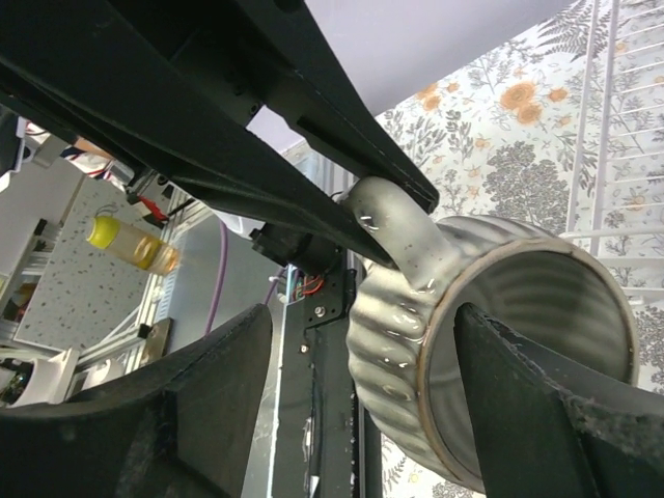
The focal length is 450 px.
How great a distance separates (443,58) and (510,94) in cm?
17.7

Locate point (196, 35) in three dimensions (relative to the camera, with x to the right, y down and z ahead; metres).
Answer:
(-0.038, -0.061, 0.131)

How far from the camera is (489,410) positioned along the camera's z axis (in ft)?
0.326

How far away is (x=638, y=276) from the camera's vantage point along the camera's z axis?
1.239ft

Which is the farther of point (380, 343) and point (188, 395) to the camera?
point (380, 343)

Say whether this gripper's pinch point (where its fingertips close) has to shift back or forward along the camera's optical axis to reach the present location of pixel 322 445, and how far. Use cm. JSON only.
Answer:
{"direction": "forward", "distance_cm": 37.1}

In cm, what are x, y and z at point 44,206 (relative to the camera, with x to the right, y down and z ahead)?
(-138.4, -20.3, 225.9)

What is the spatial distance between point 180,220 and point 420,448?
1.042m

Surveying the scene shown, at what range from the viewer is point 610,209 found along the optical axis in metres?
0.422

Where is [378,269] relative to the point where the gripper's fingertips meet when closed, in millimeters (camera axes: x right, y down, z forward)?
(6, -13, 13)

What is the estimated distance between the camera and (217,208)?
0.173m

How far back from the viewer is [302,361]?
59.9 cm

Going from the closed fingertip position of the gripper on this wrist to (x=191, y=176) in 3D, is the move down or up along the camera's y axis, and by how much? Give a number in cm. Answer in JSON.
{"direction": "up", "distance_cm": 4.3}

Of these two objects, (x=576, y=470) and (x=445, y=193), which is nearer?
(x=576, y=470)

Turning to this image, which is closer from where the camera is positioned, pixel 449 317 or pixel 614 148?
pixel 449 317

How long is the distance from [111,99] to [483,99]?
597 millimetres

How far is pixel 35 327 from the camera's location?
1986mm

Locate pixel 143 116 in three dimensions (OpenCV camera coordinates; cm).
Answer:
(-4.2, -3.0, 10.5)

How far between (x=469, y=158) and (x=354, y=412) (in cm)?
34.8

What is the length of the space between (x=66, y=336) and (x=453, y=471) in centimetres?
229.1

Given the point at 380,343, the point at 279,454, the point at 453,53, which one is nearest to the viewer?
the point at 380,343

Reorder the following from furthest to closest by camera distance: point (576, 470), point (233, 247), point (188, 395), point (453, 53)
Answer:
point (233, 247), point (453, 53), point (188, 395), point (576, 470)

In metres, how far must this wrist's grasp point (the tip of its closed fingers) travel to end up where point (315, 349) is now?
0.459

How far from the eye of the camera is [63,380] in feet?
3.350

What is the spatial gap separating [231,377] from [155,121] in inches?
2.40

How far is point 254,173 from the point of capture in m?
0.122

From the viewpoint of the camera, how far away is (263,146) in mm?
121
